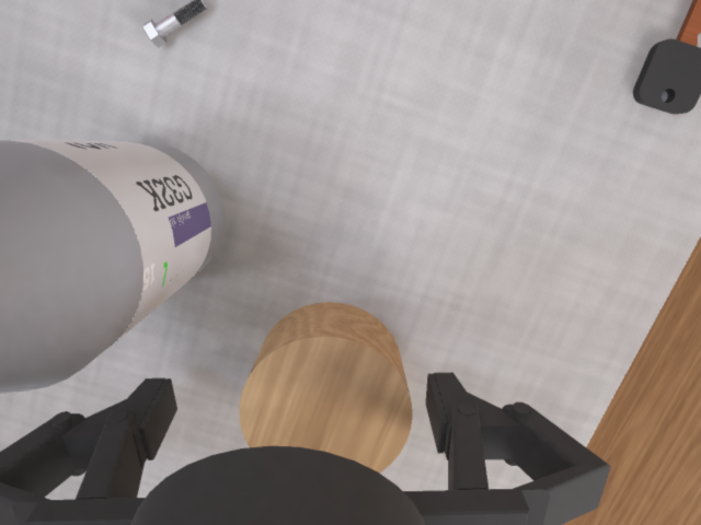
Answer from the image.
In the tool frame, the up-or-down offset from the tool line to the bottle is 6.8 cm up.
My fingers reach the bolt once I move 3.4 cm to the left, 10.6 cm up and 3.0 cm forward.
Before approaching the key, the arm must first move 11.1 cm to the right and 9.4 cm up.
The alignment correction needed for the cylinder in the gripper frame is 0.9 cm to the right and 1.0 cm up.
